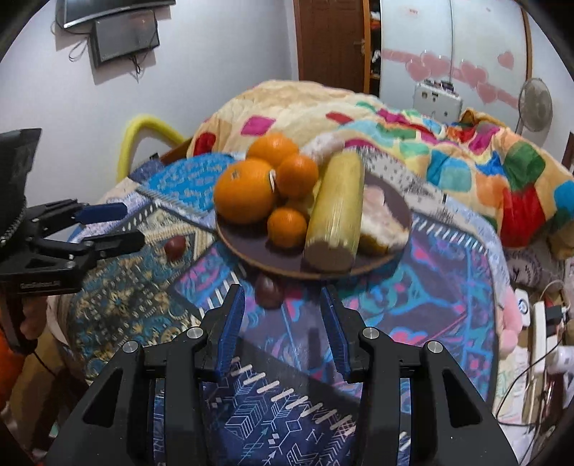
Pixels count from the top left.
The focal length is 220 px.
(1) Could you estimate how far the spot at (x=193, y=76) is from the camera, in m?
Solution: 1.131m.
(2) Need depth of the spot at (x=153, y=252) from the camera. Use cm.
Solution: About 20.4cm.
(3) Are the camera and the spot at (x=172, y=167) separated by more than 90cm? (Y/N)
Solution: N.
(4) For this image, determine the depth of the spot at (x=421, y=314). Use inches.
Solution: The camera is 5.4in from the spot at (x=421, y=314).
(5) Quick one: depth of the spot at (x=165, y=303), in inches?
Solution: Maybe 6.3in.
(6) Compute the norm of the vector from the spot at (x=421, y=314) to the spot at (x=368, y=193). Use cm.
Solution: Estimated: 13.0cm.
